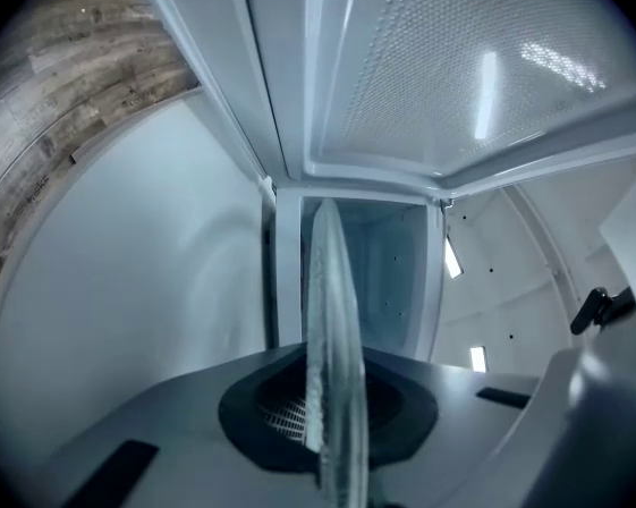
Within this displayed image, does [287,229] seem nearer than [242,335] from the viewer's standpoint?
No

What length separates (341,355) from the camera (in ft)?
0.260

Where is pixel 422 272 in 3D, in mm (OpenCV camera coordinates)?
(150, 27, 222)

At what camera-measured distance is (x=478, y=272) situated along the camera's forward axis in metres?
2.215

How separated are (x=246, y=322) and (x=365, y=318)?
0.368 m

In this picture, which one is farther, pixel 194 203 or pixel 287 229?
pixel 287 229

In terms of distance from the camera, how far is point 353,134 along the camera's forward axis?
0.104 metres

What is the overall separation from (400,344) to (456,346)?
12.061 ft

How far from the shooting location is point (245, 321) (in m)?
0.150

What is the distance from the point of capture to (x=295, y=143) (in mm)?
105

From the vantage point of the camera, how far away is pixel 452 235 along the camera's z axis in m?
2.771

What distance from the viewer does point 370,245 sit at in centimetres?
44.3

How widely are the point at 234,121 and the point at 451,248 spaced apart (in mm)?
2825

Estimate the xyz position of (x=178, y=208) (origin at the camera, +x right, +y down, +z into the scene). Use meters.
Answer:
(-0.064, -0.021, 0.065)

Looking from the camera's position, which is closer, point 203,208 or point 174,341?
point 174,341

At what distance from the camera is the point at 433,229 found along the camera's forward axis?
21.4cm

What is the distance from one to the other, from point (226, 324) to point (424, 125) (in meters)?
0.193
